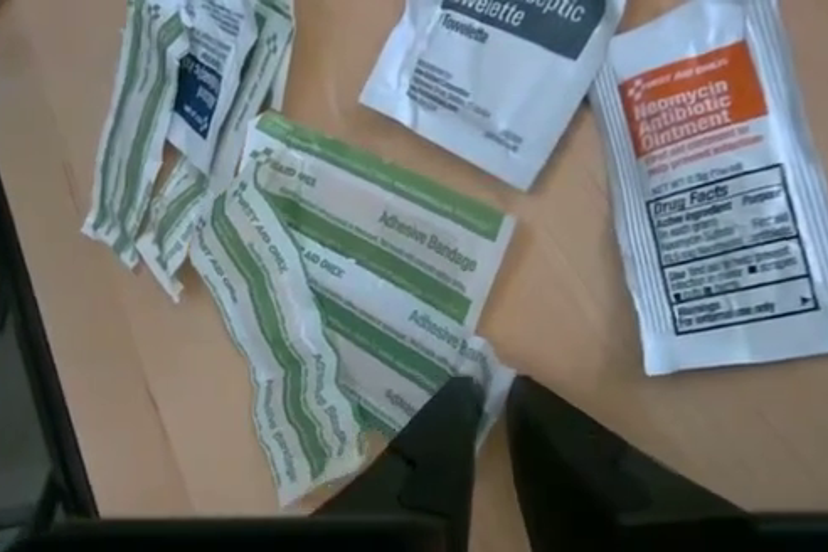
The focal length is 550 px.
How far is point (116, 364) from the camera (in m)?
0.18
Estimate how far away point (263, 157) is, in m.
0.14
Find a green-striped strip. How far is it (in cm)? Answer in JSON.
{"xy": [441, 201], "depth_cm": 11.7}
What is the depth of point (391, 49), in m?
0.12
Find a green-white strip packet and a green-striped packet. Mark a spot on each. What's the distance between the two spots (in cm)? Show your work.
Green-white strip packet: at (153, 36), depth ≈ 16.1 cm
Green-striped packet: at (246, 261), depth ≈ 14.5 cm
Difference across the image ≈ 7.7 cm
Depth difference = 16.1 - 14.5 = 1.6 cm
Distance = √(difference across the image² + depth difference²) = √(7.7² + 1.6²) = 7.9 cm
